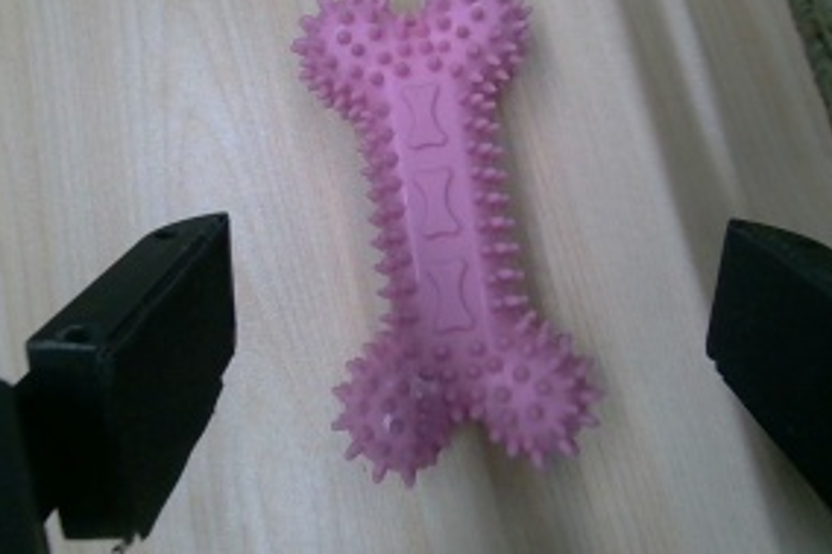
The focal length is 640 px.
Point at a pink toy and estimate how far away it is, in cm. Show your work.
Location: (467, 359)
Edges: (403, 19), (468, 418)
Size in pixels = √((468 − 403)² + (418 − 19)²) = 404 px
Real size ≈ 9.3 cm
Distance from the camera = focal length × real size ÷ size in pixels = 640 × 9.3 ÷ 404 = 14.7 cm
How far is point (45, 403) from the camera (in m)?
0.063
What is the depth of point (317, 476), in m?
0.162
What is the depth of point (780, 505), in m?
0.150
